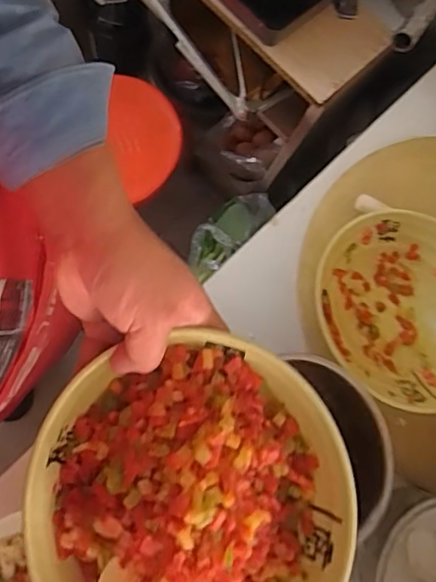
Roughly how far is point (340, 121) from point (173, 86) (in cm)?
43.2

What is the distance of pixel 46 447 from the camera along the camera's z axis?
0.364m

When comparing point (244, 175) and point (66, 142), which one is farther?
point (244, 175)

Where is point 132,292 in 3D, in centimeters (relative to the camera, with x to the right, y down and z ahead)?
(-4.9, -0.2, 31.4)

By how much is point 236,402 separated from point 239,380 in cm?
1.3

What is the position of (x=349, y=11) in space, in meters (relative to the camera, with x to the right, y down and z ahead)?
(0.135, -0.279, 0.498)

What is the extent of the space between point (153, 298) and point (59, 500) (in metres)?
0.149

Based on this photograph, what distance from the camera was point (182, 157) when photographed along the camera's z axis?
1.297 metres

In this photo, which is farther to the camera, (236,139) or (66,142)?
(236,139)

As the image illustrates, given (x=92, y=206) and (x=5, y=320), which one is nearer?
(x=92, y=206)

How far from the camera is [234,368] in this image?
378mm

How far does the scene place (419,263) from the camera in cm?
62.3

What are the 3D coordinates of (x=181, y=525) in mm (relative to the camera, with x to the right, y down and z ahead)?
(-22, 120, 341)

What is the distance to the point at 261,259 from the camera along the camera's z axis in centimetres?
67.4

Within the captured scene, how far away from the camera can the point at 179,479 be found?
1.141ft

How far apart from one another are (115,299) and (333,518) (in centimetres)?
19.0

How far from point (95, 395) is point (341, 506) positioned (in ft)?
0.538

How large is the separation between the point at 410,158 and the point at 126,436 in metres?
0.493

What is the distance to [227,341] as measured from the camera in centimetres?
37.0

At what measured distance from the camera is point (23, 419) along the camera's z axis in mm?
1223

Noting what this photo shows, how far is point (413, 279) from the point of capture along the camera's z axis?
0.632 m

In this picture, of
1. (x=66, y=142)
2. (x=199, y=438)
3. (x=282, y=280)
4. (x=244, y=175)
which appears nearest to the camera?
(x=66, y=142)

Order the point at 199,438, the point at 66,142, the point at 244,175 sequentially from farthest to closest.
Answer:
the point at 244,175 → the point at 199,438 → the point at 66,142
